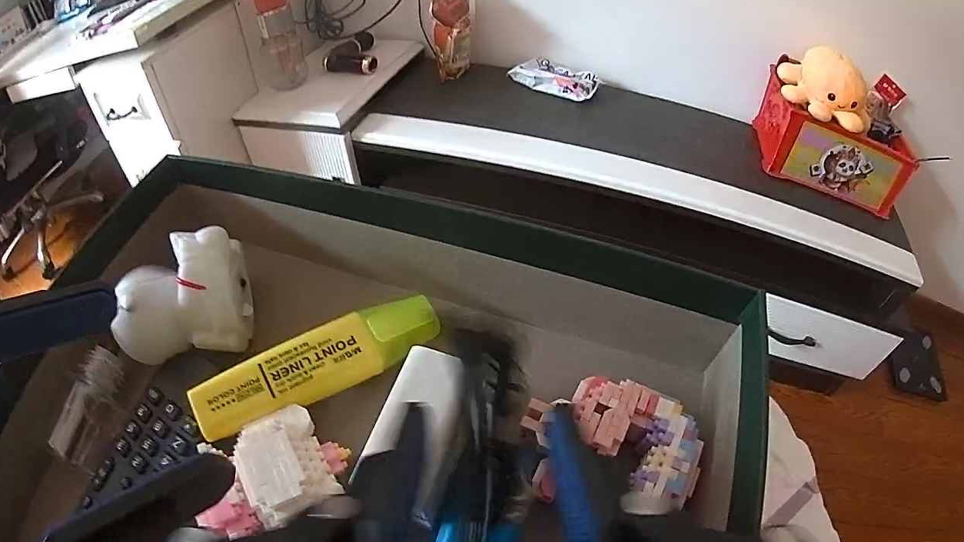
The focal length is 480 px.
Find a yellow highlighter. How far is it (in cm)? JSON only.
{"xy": [355, 347], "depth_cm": 17.1}
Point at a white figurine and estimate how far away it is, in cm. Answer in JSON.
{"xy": [201, 305], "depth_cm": 16.2}
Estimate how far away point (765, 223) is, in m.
0.706
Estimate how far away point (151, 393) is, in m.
0.157
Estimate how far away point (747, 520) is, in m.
0.103
